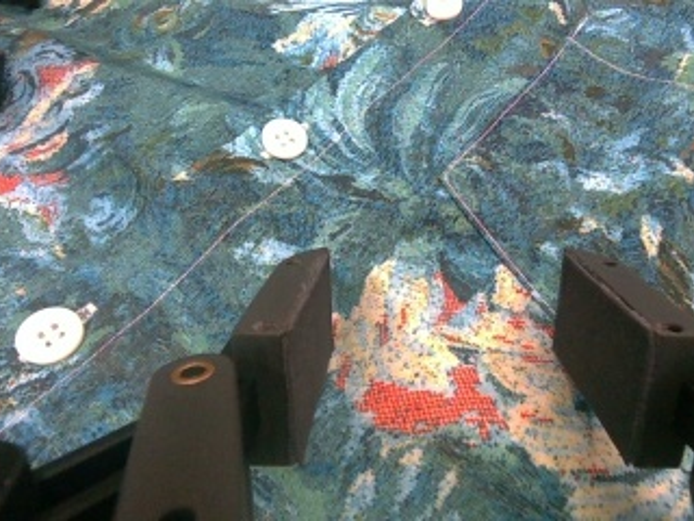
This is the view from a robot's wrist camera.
Q: Which way along the image's horizontal axis does the white button at (48, 333) need to go to meet the fabric at (636, 131)? Reply with left or right.
A: Right.
Q: Hey, in this wrist-cam shot, is the fabric at (636, 131) down or up from the white button at (48, 333)?
A: Up.
